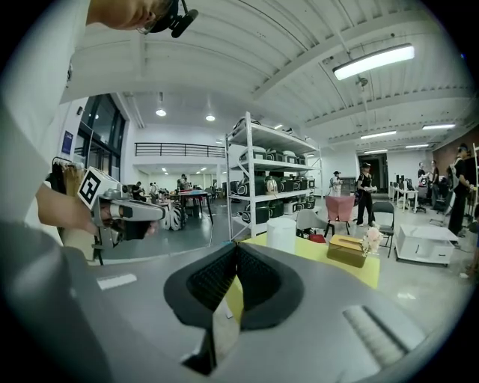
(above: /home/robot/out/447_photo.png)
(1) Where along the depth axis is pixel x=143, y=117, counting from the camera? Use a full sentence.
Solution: The range from the camera to pixel x=143, y=117 is 4.64 m.
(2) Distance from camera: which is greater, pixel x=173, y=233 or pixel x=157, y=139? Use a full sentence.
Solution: Comparing how far pixel x=173, y=233 and pixel x=157, y=139 are from the camera, the farther is pixel x=157, y=139.
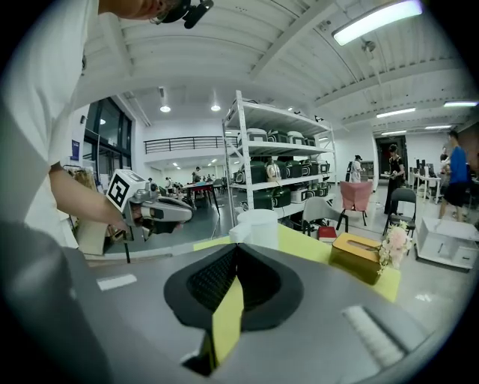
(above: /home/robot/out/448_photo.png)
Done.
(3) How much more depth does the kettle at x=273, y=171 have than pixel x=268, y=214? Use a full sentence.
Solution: The additional distance from the camera to the kettle at x=273, y=171, beyond pixel x=268, y=214, is 0.81 m.
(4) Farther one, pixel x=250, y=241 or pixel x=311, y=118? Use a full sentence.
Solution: In terms of distance to the camera, between pixel x=250, y=241 and pixel x=311, y=118 the larger belongs to pixel x=311, y=118.
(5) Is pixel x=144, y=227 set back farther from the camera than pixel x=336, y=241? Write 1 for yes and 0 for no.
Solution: 0
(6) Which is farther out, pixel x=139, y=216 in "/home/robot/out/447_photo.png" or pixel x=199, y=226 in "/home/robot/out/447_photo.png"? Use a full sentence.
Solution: Of the two, pixel x=139, y=216 in "/home/robot/out/447_photo.png" and pixel x=199, y=226 in "/home/robot/out/447_photo.png", the farther is pixel x=199, y=226 in "/home/robot/out/447_photo.png".
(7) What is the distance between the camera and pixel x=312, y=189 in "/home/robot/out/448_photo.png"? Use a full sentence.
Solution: Seen from the camera, pixel x=312, y=189 in "/home/robot/out/448_photo.png" lies at a depth of 1.64 m.
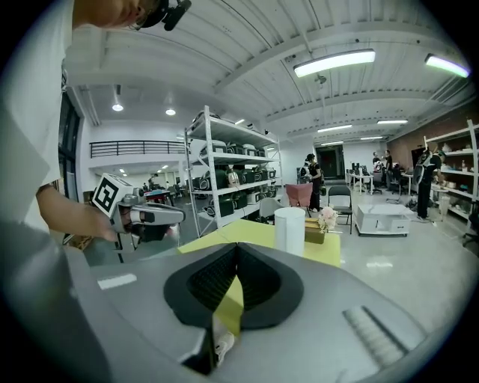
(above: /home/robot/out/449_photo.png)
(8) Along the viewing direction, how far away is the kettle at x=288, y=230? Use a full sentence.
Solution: The kettle at x=288, y=230 has a depth from the camera of 0.40 m.
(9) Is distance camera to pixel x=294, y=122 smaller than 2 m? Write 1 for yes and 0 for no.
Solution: 0
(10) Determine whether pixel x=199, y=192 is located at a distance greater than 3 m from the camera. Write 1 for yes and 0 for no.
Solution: 0
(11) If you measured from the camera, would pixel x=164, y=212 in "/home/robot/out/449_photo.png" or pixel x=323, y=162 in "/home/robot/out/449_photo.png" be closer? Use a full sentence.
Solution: Between pixel x=164, y=212 in "/home/robot/out/449_photo.png" and pixel x=323, y=162 in "/home/robot/out/449_photo.png", the one more in the foreground is pixel x=164, y=212 in "/home/robot/out/449_photo.png".
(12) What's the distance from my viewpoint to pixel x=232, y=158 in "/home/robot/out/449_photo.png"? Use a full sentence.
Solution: From where the picture was taken, pixel x=232, y=158 in "/home/robot/out/449_photo.png" is about 1.54 m away.
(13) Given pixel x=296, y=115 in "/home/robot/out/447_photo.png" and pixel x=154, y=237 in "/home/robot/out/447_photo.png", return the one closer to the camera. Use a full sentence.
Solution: Of pixel x=296, y=115 in "/home/robot/out/447_photo.png" and pixel x=154, y=237 in "/home/robot/out/447_photo.png", the camera is closer to pixel x=154, y=237 in "/home/robot/out/447_photo.png".
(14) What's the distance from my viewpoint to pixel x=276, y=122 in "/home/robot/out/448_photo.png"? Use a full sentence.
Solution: Pixel x=276, y=122 in "/home/robot/out/448_photo.png" has a depth from the camera of 1.47 m.
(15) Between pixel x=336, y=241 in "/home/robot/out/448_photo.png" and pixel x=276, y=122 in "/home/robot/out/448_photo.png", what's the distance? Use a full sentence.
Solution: A straight line from pixel x=336, y=241 in "/home/robot/out/448_photo.png" to pixel x=276, y=122 in "/home/robot/out/448_photo.png" would be 1.63 m long.
